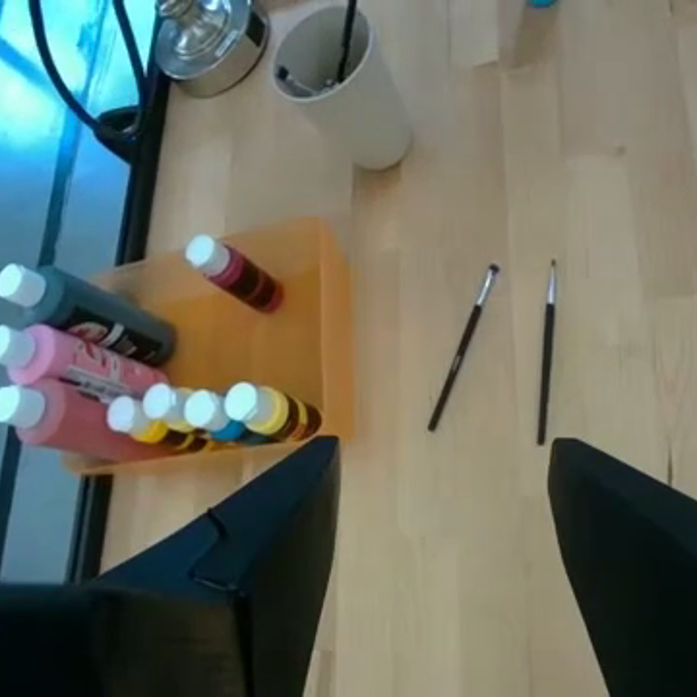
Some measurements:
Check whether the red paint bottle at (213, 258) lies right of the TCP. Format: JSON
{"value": false}
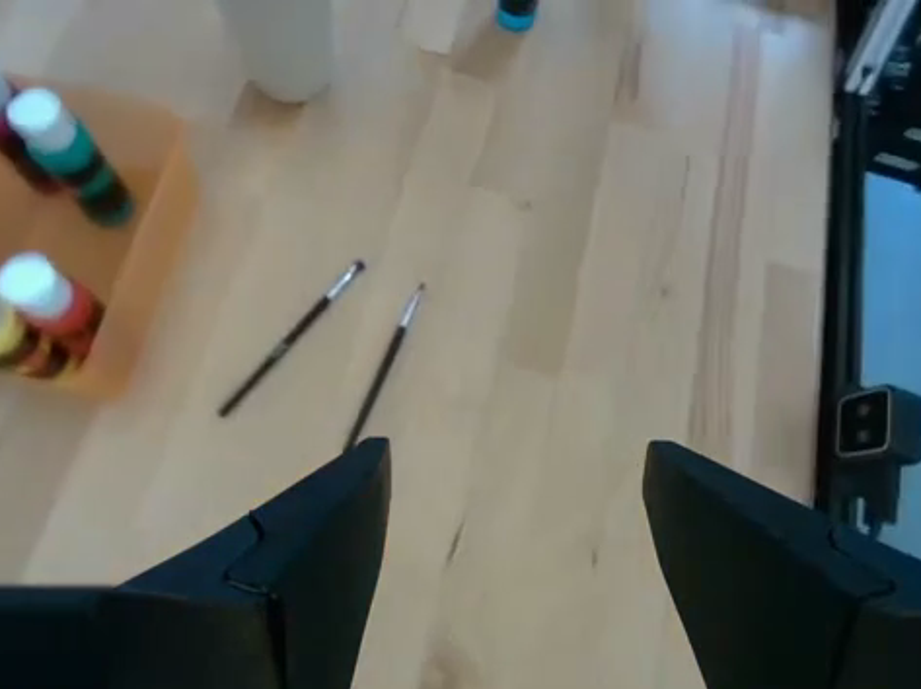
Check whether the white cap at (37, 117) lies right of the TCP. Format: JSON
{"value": false}
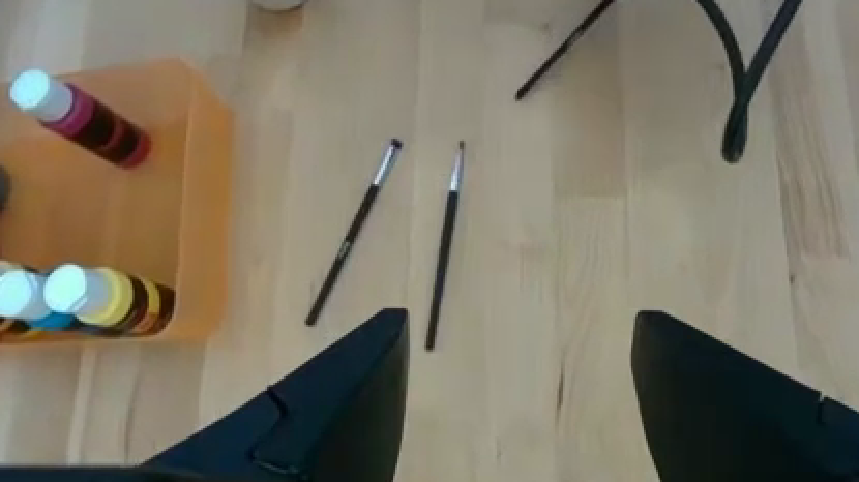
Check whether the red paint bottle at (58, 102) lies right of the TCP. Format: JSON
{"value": false}
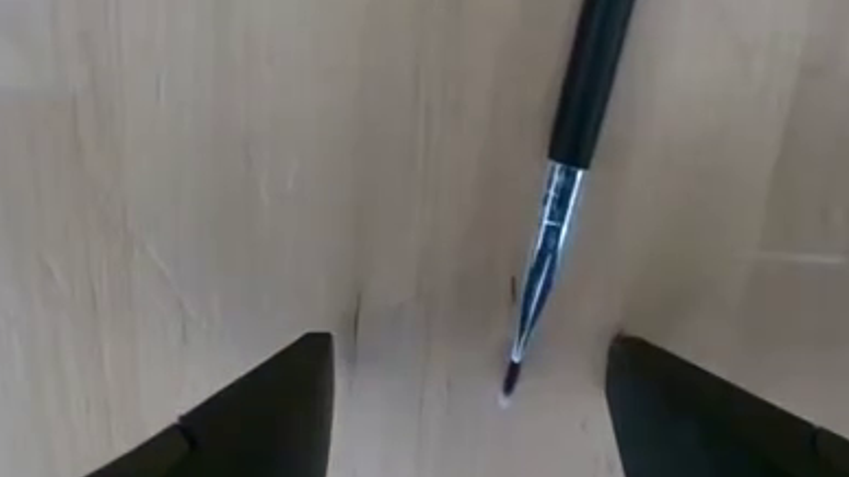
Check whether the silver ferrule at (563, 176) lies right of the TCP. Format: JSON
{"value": true}
